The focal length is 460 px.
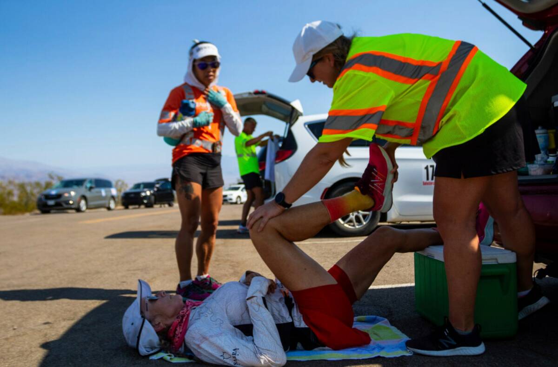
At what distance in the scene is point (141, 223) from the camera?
481 inches

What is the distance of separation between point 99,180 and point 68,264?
65.6 feet

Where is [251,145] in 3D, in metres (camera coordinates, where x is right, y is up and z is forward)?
(-0.49, 0.67, 8.22)

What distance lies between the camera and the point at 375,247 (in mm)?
2682

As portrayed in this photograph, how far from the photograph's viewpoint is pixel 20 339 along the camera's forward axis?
9.68ft

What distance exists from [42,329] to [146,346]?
1093 millimetres

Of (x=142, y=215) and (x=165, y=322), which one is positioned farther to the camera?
(x=142, y=215)

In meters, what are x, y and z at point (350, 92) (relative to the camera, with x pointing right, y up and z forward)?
(0.34, 0.44, 2.20)

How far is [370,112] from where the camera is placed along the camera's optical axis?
7.14 ft

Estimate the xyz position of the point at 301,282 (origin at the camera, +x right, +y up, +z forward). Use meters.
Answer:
(0.11, -0.52, 2.40)

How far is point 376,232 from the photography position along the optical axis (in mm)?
2723

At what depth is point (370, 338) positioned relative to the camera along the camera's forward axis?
101 inches

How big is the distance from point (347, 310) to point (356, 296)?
0.19 m

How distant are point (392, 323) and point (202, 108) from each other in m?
2.45

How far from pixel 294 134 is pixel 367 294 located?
3701 millimetres

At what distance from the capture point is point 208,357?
7.77 ft

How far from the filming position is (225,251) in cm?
636

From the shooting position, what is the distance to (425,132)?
2346 millimetres

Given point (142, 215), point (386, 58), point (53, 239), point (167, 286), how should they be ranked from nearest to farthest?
point (386, 58) → point (167, 286) → point (53, 239) → point (142, 215)

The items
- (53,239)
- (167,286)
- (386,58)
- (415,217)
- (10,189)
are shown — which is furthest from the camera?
(10,189)

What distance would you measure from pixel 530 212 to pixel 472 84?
3.58 ft

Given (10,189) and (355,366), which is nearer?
(355,366)
